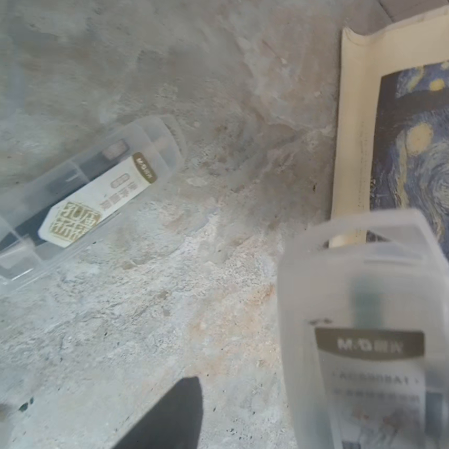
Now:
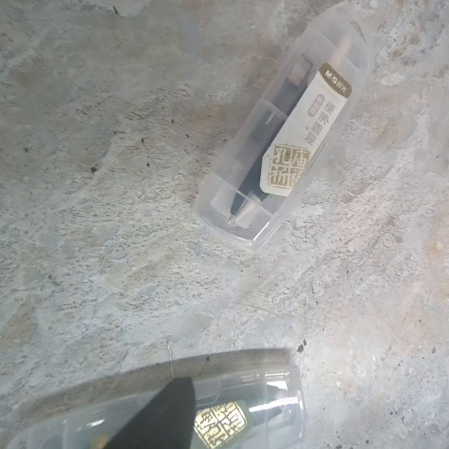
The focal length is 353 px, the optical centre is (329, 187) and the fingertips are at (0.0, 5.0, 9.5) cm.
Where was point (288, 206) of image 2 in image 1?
[62, 258]
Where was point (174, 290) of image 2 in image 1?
out of view
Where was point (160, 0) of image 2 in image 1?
out of view
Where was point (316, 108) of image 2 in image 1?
[120, 182]
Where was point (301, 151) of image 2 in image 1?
[92, 212]
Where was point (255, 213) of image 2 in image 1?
[23, 256]
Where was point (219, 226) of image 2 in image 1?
out of view
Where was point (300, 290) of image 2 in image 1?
[46, 343]
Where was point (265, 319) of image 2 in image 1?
out of view
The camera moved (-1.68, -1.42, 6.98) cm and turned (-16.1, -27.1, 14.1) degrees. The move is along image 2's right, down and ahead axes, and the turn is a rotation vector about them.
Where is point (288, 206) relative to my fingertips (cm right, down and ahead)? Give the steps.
In image 1: (62, 258)
Lens distortion: small, but non-square pixels can throw off triangulation
Estimated depth ≈ 19.4 cm
Right of the camera = (x - centre x) · depth / focal length = (288 - 329) · 19.4 / 353 = -2.3 cm
Down from the camera = (y - centre y) · depth / focal length = (206 - 187) · 19.4 / 353 = 1.0 cm
From the fingertips = (right, down, depth) - fingertips = (-2.3, 1.0, 19.4) - (0.0, 5.0, 9.5) = (-2.3, -4.0, 9.9) cm
Between the fingers? no
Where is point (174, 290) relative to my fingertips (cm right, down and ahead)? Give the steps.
In image 1: out of view, so can't triangulate
Estimated depth ≈ 18.0 cm
Right of the camera ≈ -7.9 cm
Down from the camera ≈ 4.9 cm
From the fingertips = (right, down, depth) - fingertips = (-7.9, 4.9, 18.0) - (0.0, 5.0, 9.5) = (-7.9, -0.1, 8.5) cm
Between the fingers? no
